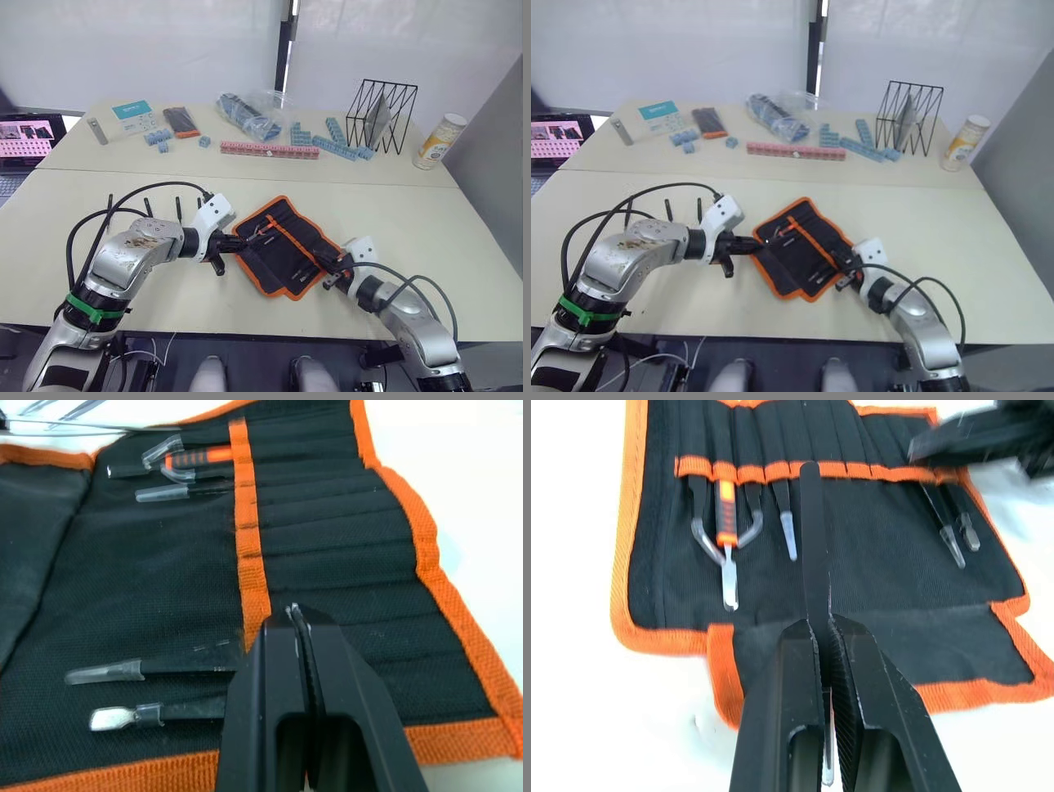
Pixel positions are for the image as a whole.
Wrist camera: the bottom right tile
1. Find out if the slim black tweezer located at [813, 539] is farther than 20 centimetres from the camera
no
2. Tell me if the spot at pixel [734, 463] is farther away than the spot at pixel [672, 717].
yes
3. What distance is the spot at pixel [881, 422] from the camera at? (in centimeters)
approximately 21.5 centimetres
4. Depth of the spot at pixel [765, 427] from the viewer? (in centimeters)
approximately 19.2 centimetres
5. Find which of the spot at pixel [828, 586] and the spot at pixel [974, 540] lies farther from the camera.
the spot at pixel [974, 540]
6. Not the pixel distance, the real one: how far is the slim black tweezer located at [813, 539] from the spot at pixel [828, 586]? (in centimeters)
approximately 1.8 centimetres
